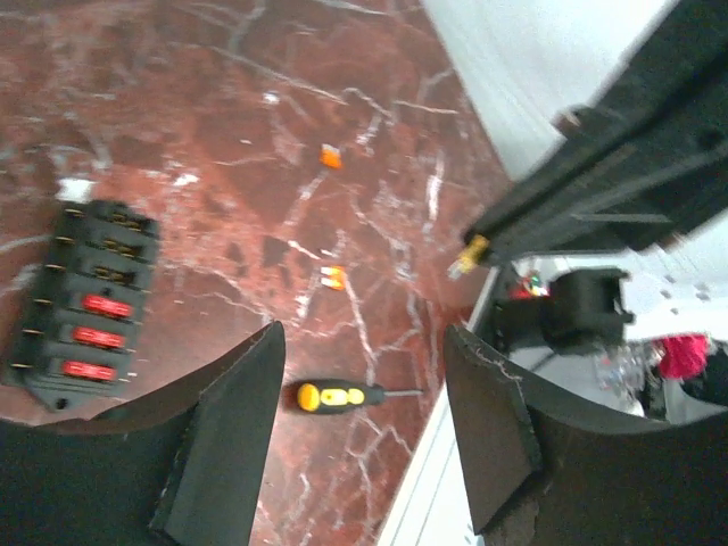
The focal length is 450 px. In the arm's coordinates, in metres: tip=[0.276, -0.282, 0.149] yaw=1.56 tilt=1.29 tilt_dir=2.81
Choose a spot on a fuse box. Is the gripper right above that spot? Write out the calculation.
Fuse box: at (81, 302)
Spot straight below the gripper: (153, 355)
Offset right in the image ≈ -0.048 m
Offset up in the image ≈ 0.019 m
Image right, in the arm's axes = (cos(yaw), sin(yaw)) = (cos(1.56), sin(1.56)) = (0.011, 1.000)
Image up, in the arm's axes = (-sin(yaw), cos(yaw)) = (-1.000, 0.011)
Move = offset right * image right + offset up * image up = -0.048 * (0.011, 1.000) + 0.019 * (-1.000, 0.011) = (-0.020, -0.048) m
Target = tip + move = (0.276, -0.282) + (-0.020, -0.048) = (0.256, -0.330) m
Distance to move = sqrt((-0.020)^2 + (-0.048)^2) = 0.052 m
Lined up (within 0.02 m)? 0.052 >= 0.02, so no
